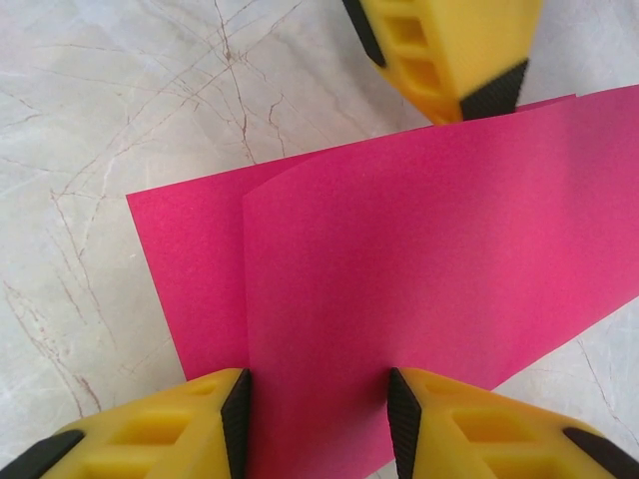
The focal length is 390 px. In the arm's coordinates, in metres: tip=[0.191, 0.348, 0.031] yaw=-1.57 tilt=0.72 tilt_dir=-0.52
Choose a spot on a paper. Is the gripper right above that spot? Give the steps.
Paper: pixel (455, 249)
Spot straight below the gripper: (307, 381)
Offset right in the picture ~ 0.049 m
Offset up in the picture ~ 0.035 m
Picture right, in the arm's axes = (cos(yaw), sin(yaw)) = (cos(-1.57), sin(-1.57)) = (0.001, -1.000)
Picture up, in the arm's axes = (-sin(yaw), cos(yaw)) = (1.000, 0.001)
Move = offset right * picture right + offset up * picture up = 0.049 * (0.001, -1.000) + 0.035 * (1.000, 0.001) = (0.035, -0.049) m
Target = tip + move = (0.191, 0.348) + (0.035, -0.049) = (0.226, 0.299) m
Length of the move = sqrt(0.035**2 + (-0.049)**2) = 0.060 m
Lined up (within 0.02 m)? 0.060 >= 0.02, so no
